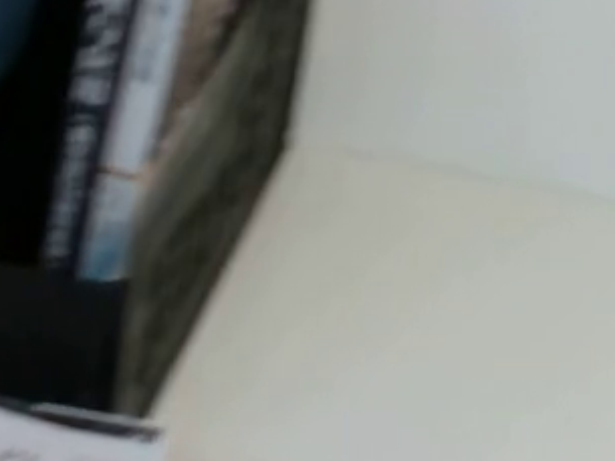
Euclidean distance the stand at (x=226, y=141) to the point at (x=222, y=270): 80 millimetres.
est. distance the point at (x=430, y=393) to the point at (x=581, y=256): 143 millimetres.
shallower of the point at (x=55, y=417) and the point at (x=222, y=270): The point at (x=55, y=417).
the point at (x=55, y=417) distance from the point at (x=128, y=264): 56 millimetres.
